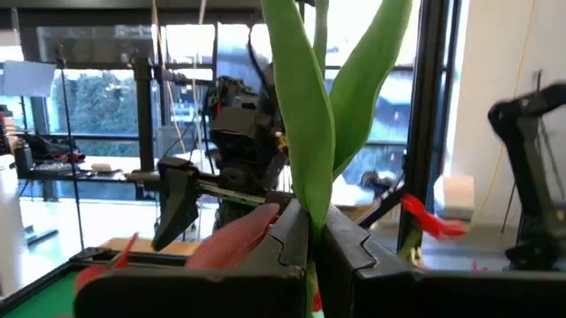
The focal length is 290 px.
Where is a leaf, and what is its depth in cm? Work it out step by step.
Location: (370, 62)
Endpoints: (337, 75), (378, 91)
Apparent size = sqrt((378 - 337)^2 + (91 - 75)^2) = 44 px
Actual size: about 1.6 cm
Depth = focal length * actual size / apparent size = 290 * 1.6 / 44 = 10.5 cm
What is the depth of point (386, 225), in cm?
61.3
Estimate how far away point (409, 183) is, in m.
0.545
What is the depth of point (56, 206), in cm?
347.5
